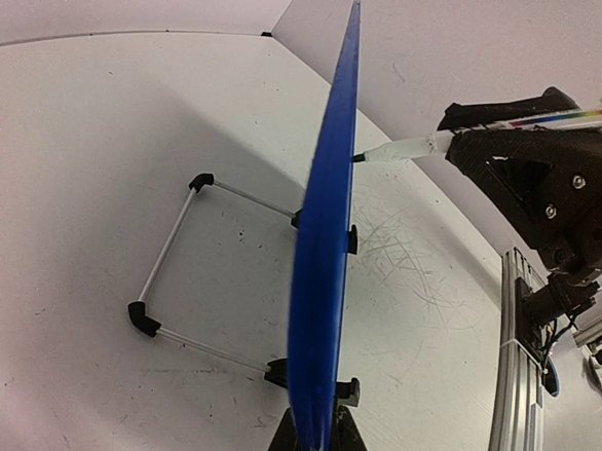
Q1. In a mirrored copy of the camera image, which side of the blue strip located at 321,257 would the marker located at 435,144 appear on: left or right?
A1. left

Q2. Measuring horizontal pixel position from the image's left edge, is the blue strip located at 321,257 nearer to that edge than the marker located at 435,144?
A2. yes

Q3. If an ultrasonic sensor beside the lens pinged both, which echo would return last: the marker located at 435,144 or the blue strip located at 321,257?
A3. the marker

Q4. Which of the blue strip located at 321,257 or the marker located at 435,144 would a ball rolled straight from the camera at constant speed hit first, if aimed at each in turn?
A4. the blue strip

